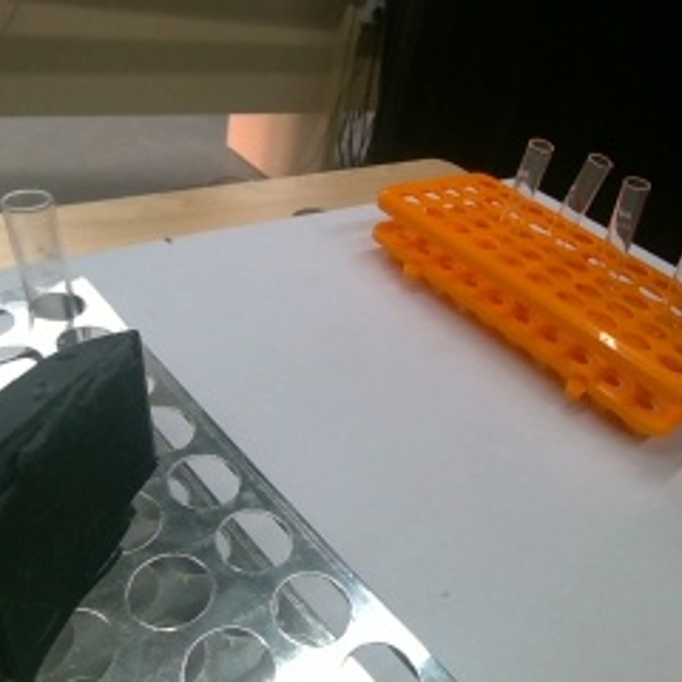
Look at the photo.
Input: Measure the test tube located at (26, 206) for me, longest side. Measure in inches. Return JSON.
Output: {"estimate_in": 1.7}
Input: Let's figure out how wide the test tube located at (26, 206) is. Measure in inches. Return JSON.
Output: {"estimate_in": 0.6}
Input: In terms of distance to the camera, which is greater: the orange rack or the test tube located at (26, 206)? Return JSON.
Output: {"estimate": "orange rack"}
